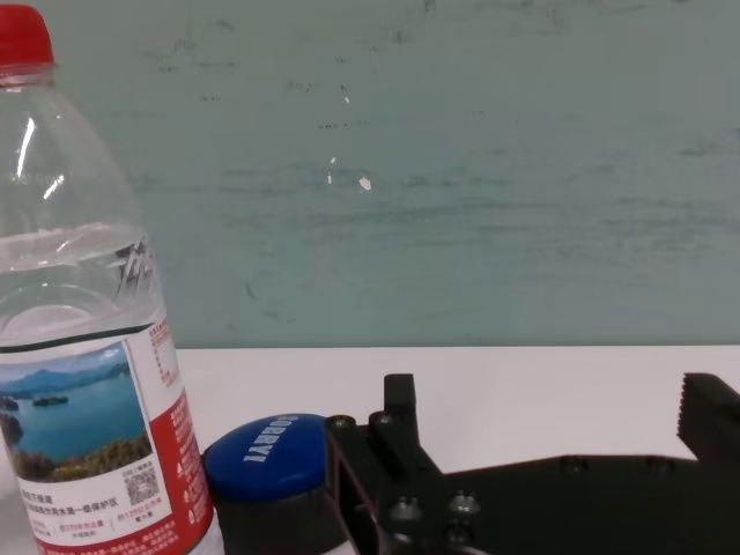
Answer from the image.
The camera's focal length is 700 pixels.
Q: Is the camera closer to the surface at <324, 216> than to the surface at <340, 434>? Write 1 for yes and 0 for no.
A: 0
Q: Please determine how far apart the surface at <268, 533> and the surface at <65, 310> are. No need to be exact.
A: Approx. 13 centimeters.
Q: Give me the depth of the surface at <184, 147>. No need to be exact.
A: Approx. 52 centimeters.
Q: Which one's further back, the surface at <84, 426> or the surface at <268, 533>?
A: The surface at <268, 533>.
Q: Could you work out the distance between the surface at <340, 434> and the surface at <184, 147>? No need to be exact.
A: Approx. 43 centimeters.
